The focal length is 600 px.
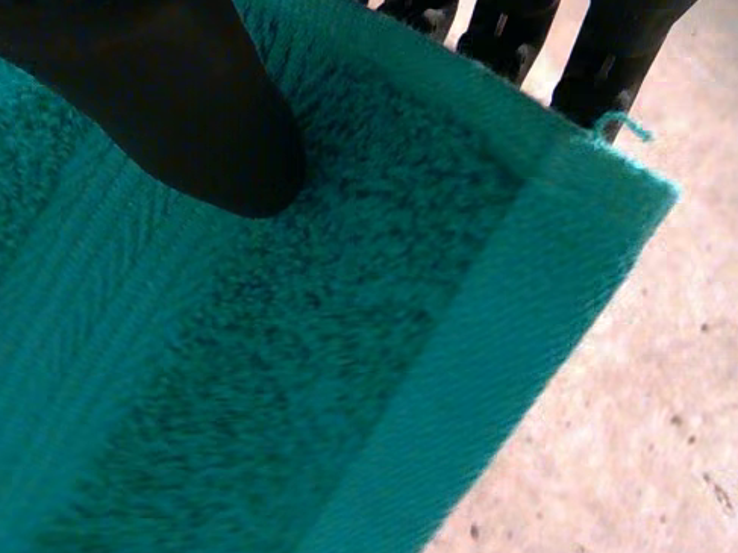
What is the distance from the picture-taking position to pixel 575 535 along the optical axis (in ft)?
1.90

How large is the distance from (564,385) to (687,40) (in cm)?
65.8

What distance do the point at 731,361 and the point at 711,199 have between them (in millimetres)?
231

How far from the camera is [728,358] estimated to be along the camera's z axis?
0.71 metres

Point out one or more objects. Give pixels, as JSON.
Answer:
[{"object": "towel", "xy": [246, 403]}]

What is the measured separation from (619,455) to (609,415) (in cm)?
4.0

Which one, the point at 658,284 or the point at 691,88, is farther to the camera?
the point at 691,88

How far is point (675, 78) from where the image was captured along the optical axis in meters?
0.90

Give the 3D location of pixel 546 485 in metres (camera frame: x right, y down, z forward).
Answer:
(0.171, 0.202, 0.592)

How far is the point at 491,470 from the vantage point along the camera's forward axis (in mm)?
587

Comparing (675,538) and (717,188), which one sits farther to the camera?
(717,188)

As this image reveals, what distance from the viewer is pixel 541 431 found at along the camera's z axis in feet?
2.02

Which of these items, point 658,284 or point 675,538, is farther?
point 658,284

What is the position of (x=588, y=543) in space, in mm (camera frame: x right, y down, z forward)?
(206, 250, 579)

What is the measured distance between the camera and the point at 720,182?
827mm

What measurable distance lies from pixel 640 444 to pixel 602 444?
44 mm

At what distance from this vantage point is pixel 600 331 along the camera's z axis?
0.68 metres

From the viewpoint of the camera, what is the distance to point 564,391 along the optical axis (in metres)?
0.64
